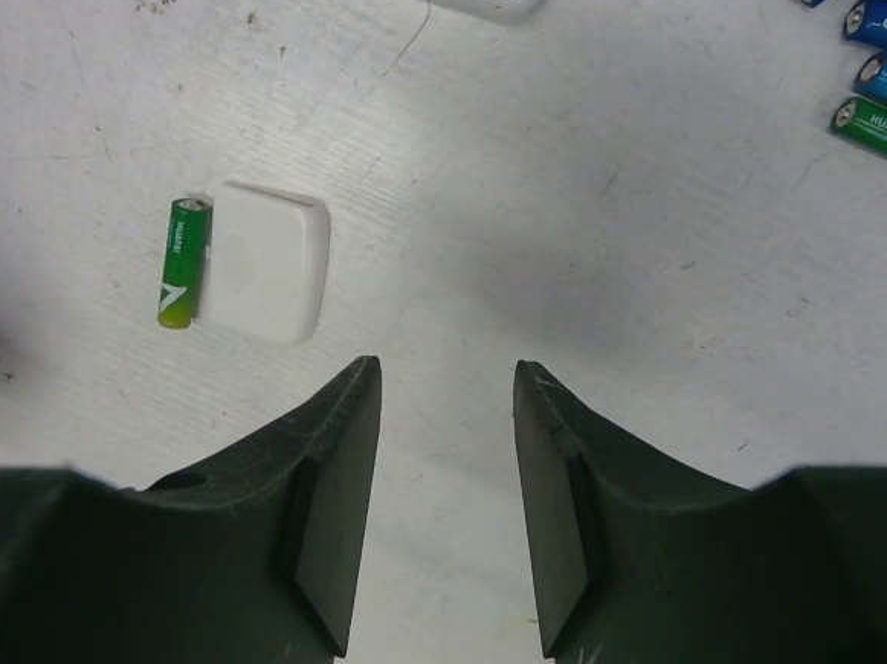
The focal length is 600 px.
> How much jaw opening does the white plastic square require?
~1.4 inches
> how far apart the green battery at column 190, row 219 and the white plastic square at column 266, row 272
~1.1 inches
